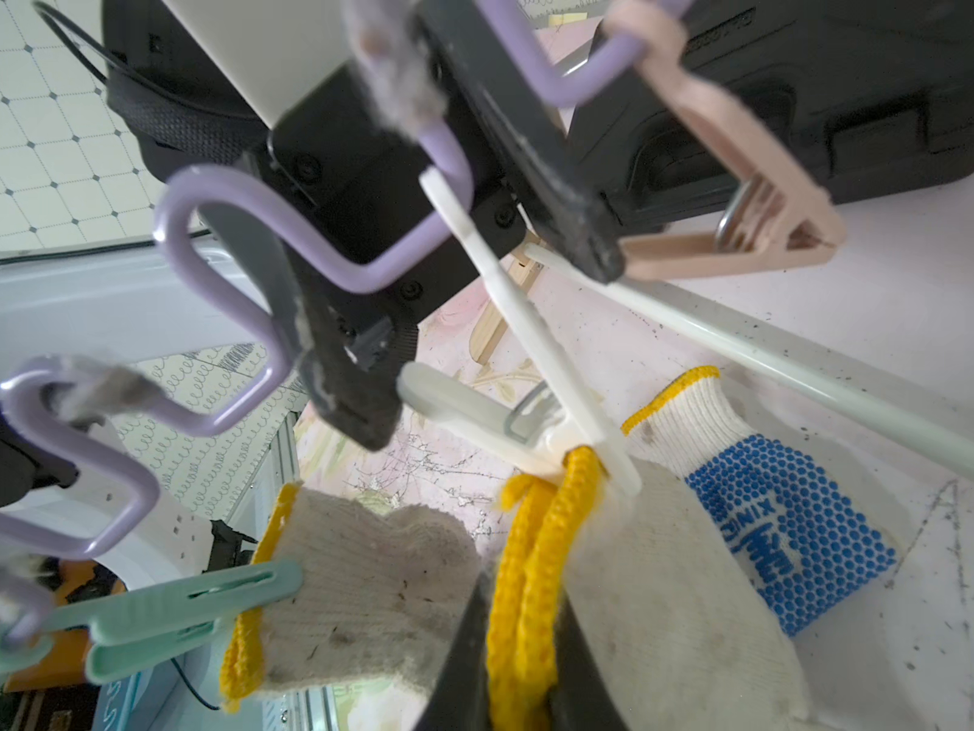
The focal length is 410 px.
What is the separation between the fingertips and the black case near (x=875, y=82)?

From the fingertips, the distance to the black case near (x=875, y=82) comes to 24.4 centimetres.

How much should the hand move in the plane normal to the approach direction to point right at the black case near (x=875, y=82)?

To line the gripper up with the black case near (x=875, y=82) in its own frame, it should move 15.9 centimetres to the right and 10.9 centimetres up.

